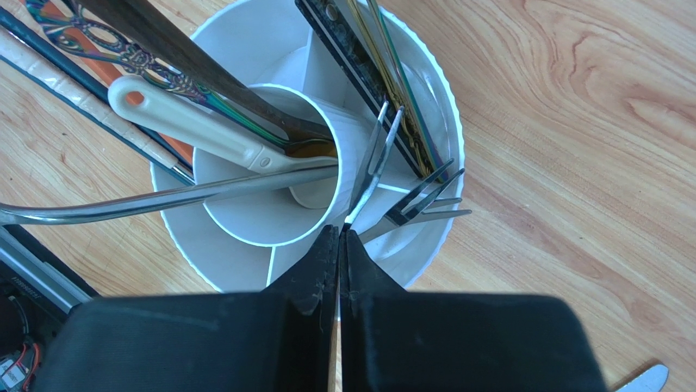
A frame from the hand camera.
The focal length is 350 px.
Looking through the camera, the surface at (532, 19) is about eight inches away.
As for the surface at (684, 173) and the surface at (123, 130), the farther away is the surface at (684, 173).
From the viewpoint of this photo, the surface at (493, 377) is one inch away.
